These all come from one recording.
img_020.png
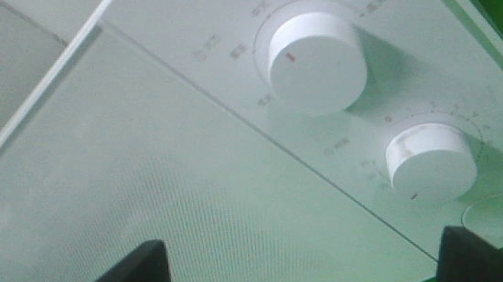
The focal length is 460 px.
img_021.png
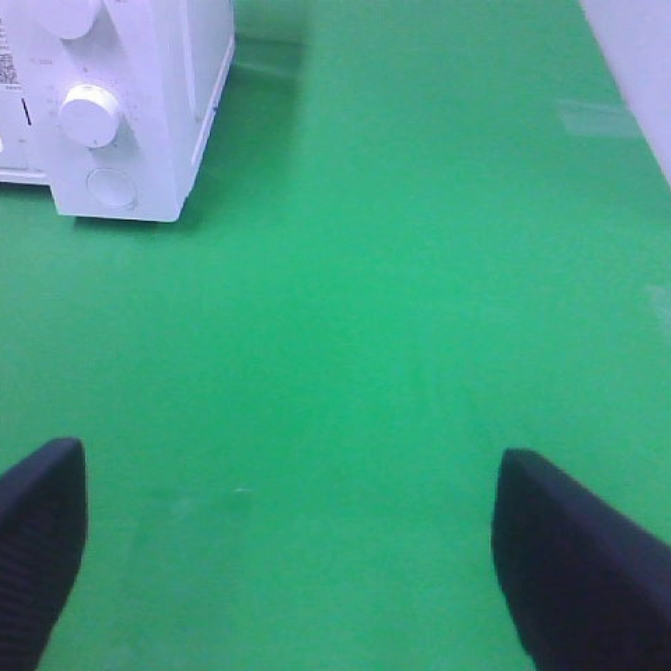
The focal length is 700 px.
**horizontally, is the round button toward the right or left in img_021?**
left

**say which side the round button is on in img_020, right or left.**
right

